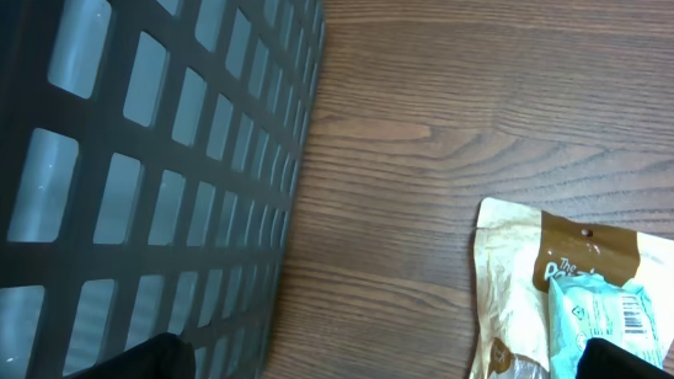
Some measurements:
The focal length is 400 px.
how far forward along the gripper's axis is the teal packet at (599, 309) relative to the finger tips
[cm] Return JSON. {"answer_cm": 13}
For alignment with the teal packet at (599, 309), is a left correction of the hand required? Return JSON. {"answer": false}
